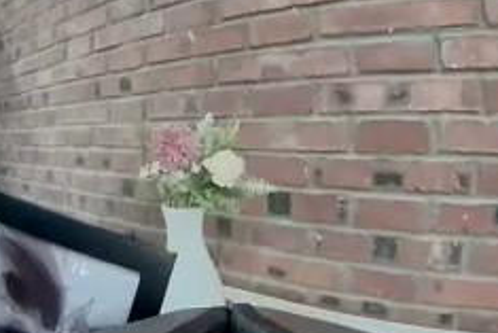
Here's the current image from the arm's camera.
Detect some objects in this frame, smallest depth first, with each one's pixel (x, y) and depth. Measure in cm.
- flower bouquet: [189, 166], 38.1 cm
- white flower vase: [196, 281], 42.8 cm

